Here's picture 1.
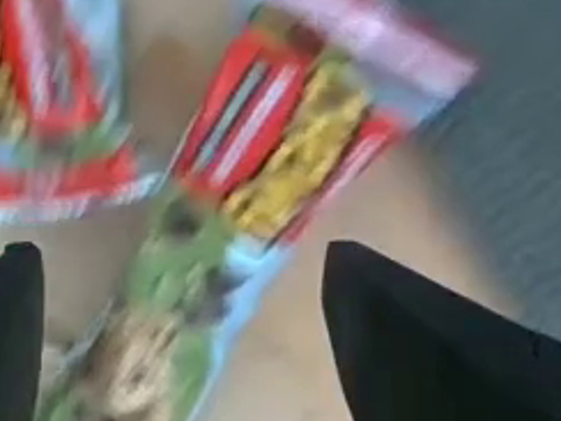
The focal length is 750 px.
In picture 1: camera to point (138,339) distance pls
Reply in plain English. Relative to the camera, point (138,339) sits at a depth of 14.3 cm.
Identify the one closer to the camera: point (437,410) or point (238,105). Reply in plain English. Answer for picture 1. Looking at point (437,410) and point (238,105), the camera sits closer to point (437,410).
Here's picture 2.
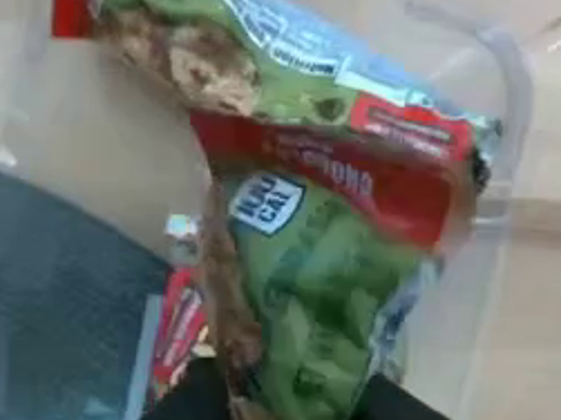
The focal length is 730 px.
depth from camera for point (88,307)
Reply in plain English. The distance from the camera to point (88,307) comes out to 19.7 cm.
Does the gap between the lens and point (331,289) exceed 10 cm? no
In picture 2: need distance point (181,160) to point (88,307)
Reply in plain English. distance from point (181,160) to point (88,307) is roughly 4.9 cm
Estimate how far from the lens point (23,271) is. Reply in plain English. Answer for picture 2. The scene depth at point (23,271) is 19.5 cm.
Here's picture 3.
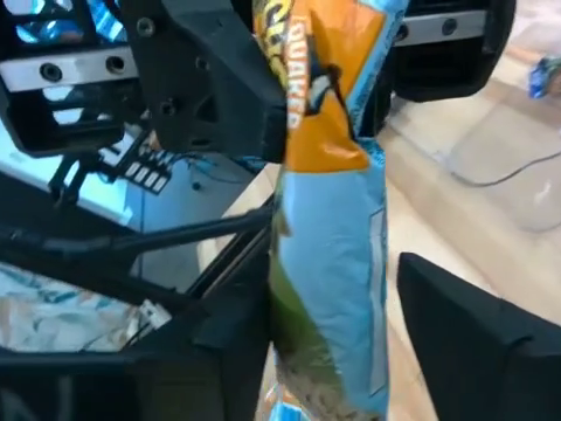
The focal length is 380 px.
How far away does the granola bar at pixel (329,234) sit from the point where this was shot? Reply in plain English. Measured from the camera, the granola bar at pixel (329,234) is 7.3 cm away.
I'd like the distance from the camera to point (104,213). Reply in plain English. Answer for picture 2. By my estimate, point (104,213) is 20.0 cm from the camera.
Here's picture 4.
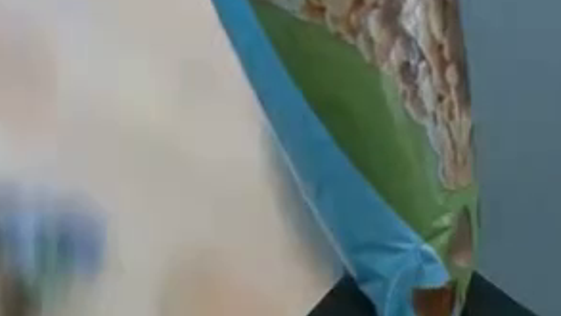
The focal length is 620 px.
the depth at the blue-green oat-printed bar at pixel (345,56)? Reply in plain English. The picture puts the blue-green oat-printed bar at pixel (345,56) at a depth of 7.0 cm.
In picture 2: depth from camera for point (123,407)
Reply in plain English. By my estimate, point (123,407) is 19.6 cm from the camera.
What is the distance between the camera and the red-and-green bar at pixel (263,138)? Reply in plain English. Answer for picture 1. Looking through the camera, the red-and-green bar at pixel (263,138) is about 13.2 cm away.
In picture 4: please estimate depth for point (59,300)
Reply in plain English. The distance from the camera to point (59,300) is 25.9 cm.
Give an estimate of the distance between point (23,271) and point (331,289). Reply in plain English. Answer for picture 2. The segment joining point (23,271) and point (331,289) has a length of 13.4 cm.
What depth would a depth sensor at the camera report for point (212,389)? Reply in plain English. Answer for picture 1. The estimated depth of point (212,389) from the camera is 17.7 cm.
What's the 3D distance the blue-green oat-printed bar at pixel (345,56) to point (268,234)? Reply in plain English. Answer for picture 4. A straight line from the blue-green oat-printed bar at pixel (345,56) to point (268,234) would be 18.6 cm long.
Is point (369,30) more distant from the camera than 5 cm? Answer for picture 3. yes
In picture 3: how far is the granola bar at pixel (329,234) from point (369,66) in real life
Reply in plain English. Point (369,66) and the granola bar at pixel (329,234) are 3.3 cm apart.
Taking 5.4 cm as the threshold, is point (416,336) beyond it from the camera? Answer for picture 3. yes
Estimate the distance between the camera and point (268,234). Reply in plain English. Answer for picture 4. The depth of point (268,234) is 25.1 cm.
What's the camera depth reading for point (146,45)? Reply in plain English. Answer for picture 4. Along the camera's viewing axis, point (146,45) is 27.3 cm out.
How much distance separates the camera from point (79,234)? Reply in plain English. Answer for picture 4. Seen from the camera, point (79,234) lies at a depth of 26.3 cm.
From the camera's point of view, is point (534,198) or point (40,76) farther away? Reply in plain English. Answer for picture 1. Checking point (40,76) against point (534,198), the farther from the camera turns out to be point (534,198).
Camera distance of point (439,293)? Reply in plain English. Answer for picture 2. The scene depth at point (439,293) is 21.4 cm.
